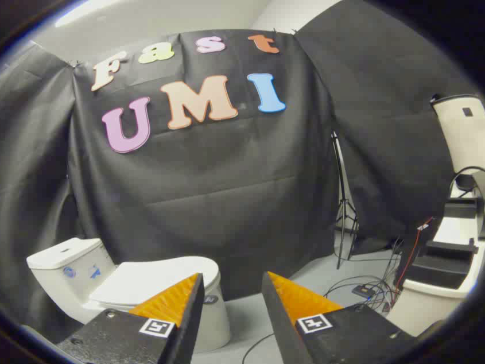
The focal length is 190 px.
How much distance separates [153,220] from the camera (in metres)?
0.735

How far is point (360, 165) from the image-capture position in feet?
2.841

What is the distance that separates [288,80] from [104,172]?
113.6cm

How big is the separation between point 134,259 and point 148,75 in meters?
1.135

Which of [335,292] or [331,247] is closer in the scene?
[335,292]

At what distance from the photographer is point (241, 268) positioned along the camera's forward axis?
0.789 meters

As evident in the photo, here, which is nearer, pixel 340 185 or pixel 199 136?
pixel 199 136

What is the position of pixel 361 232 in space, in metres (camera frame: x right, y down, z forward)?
(0.746, 0.347, 0.935)

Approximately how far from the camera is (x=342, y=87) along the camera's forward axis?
2.681 ft

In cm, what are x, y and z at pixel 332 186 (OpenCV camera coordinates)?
(50.6, 2.1, 95.3)

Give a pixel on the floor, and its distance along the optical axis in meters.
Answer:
(259, 320), 0.484 meters

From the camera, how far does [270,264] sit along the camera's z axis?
81.7 centimetres

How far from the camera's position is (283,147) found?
2.753 feet

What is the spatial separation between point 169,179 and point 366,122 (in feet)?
3.428

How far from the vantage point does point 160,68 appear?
2.593ft

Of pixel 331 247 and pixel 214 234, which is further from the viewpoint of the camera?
pixel 331 247

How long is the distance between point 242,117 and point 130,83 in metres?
0.704

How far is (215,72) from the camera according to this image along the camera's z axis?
84.2cm

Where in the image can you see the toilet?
[104,280]
